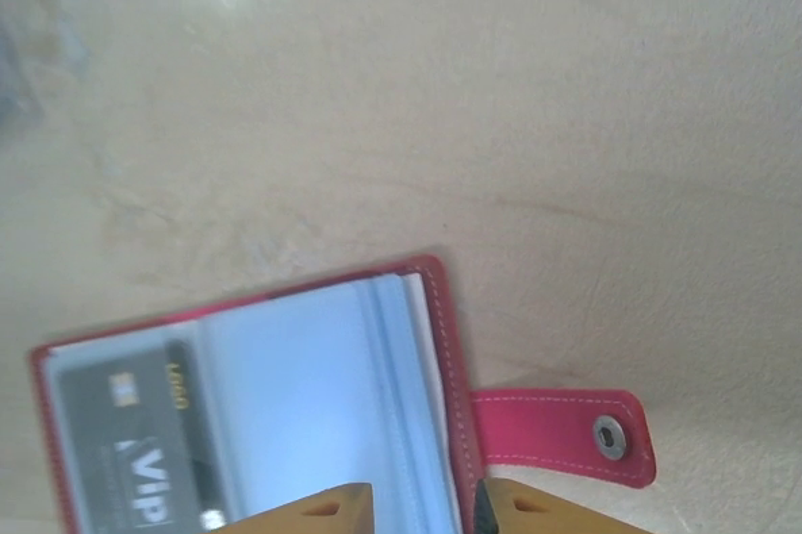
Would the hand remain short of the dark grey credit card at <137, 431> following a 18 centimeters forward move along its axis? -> no
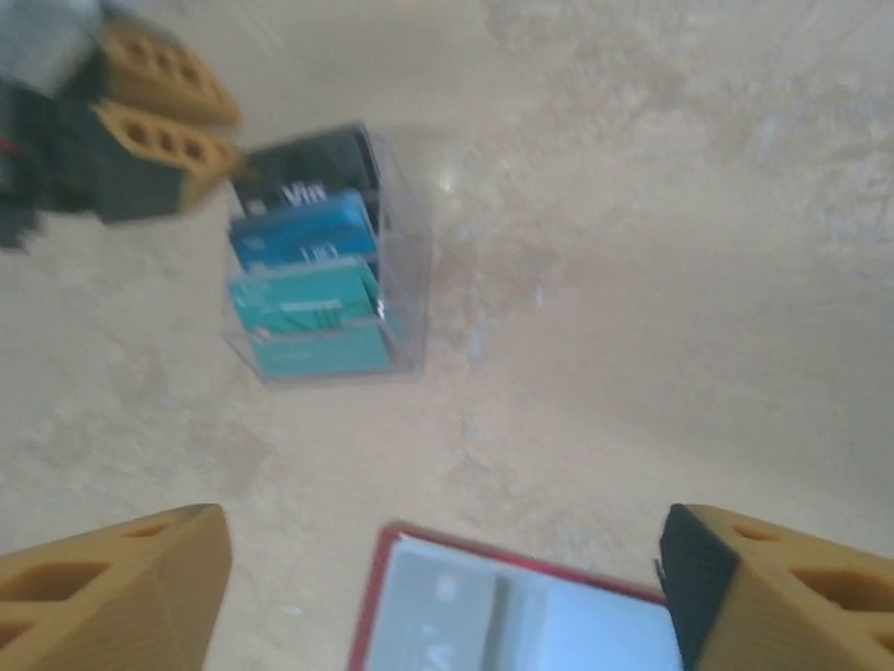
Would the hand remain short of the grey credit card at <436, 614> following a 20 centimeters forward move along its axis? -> no
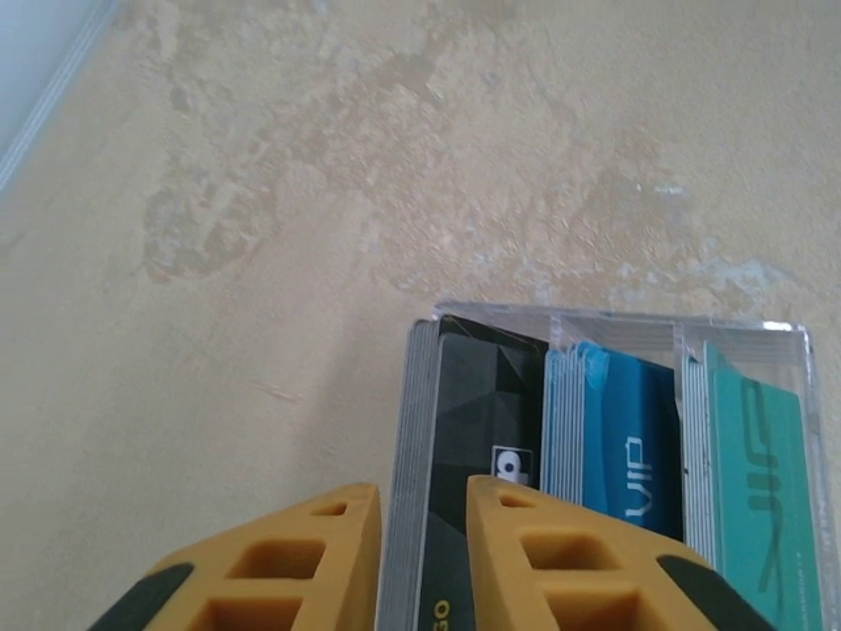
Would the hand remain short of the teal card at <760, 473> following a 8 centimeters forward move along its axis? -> no
